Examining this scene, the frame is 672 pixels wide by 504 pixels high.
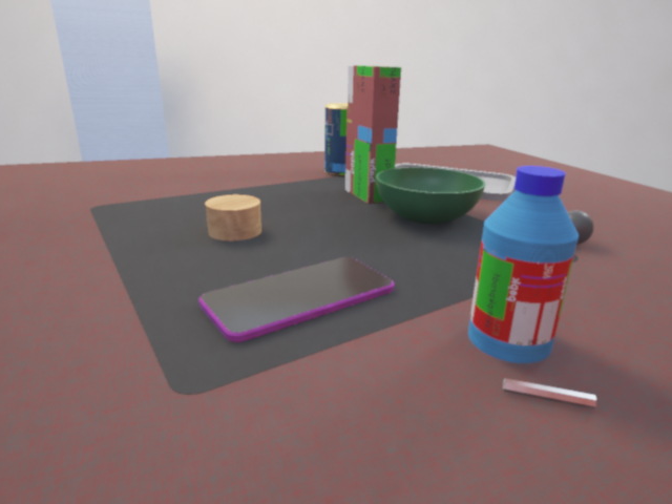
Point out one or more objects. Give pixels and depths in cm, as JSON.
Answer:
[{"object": "bottle", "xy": [523, 270], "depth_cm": 29.1}, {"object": "phone", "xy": [292, 297], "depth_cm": 38.4}, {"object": "cylinder", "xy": [233, 217], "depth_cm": 51.4}]

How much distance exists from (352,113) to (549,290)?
1.505 feet

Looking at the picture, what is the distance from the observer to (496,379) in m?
0.300

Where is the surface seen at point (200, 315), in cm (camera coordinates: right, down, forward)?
(-10.9, 5.1, 37.2)

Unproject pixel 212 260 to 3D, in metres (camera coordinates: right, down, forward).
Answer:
(-0.125, 0.009, 0.471)

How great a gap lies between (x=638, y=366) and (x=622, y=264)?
20.3 cm

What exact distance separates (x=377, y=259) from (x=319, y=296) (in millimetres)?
114

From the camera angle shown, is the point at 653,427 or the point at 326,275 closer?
the point at 653,427

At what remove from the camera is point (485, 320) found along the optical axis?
320mm

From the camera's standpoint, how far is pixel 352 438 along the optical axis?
9.94 inches

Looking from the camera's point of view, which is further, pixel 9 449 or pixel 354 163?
pixel 354 163

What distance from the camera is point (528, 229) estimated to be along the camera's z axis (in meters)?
0.285

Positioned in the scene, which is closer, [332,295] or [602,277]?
[332,295]

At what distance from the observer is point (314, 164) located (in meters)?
0.916

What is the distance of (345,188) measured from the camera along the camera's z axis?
2.406 ft

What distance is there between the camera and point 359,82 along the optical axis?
63.9 centimetres

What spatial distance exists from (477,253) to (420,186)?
19.4cm

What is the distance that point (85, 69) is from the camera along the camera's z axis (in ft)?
6.974
